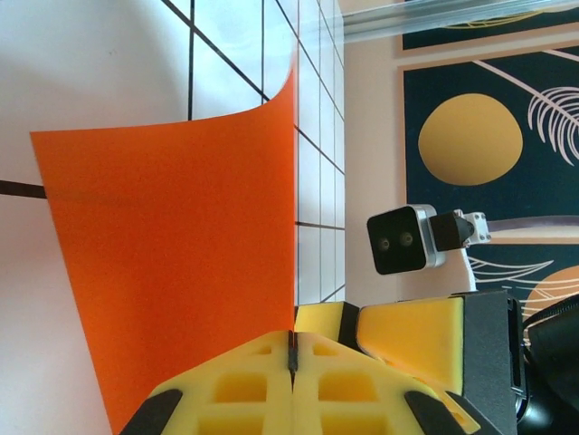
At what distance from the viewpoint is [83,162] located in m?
0.12

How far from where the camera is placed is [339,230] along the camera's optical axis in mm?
608

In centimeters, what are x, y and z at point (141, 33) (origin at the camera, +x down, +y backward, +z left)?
(-8.1, -15.6, 6.4)

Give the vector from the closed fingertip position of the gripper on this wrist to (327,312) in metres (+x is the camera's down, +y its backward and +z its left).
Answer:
(0.022, -0.125, -0.022)

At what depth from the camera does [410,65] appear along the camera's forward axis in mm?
708

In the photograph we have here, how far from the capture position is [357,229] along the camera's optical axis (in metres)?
0.70

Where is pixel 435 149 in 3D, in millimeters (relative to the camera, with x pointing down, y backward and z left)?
(-135, -685, -284)

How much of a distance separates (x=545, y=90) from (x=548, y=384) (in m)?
0.64

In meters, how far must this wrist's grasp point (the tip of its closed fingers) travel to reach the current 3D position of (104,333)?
0.08

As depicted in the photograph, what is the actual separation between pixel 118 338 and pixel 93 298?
0.059 feet

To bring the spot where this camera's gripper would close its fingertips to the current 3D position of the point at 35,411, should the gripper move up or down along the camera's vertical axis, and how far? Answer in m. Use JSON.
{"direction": "down", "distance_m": 0.025}

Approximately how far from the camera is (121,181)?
0.13 metres

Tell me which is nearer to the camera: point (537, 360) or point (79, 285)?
point (79, 285)

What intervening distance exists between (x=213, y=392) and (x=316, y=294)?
1.259ft

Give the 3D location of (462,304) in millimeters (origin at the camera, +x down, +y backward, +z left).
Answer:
(33, -137, -67)

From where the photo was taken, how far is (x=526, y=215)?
633 mm

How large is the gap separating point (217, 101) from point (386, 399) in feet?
0.65

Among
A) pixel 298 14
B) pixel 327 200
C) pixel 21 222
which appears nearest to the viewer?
pixel 21 222

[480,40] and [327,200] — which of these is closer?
[327,200]

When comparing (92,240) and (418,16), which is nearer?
(92,240)

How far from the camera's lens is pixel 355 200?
27.82 inches

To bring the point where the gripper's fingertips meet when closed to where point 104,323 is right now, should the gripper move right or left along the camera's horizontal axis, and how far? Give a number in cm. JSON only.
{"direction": "left", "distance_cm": 6.8}

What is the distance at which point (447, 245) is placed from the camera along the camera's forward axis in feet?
0.71

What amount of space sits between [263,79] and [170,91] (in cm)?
13.1

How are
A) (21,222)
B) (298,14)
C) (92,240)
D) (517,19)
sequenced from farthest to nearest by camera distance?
(517,19) > (298,14) > (92,240) > (21,222)

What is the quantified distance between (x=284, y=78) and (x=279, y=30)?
0.137 feet

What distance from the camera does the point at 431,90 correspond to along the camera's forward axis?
2.275 feet
